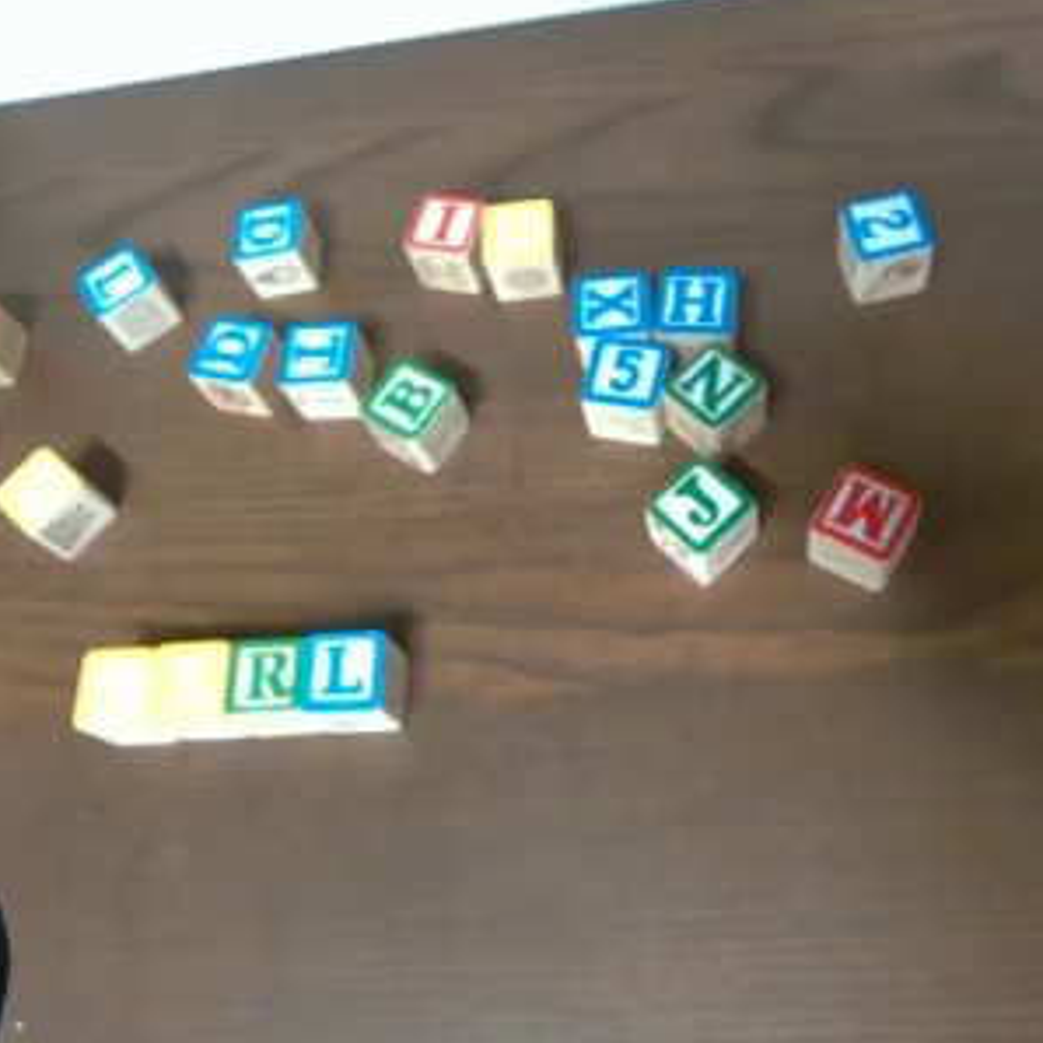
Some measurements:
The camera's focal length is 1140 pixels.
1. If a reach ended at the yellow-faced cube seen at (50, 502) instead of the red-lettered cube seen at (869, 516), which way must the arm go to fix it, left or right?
right
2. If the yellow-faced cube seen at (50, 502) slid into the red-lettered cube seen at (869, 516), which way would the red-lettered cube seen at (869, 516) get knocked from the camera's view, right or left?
right
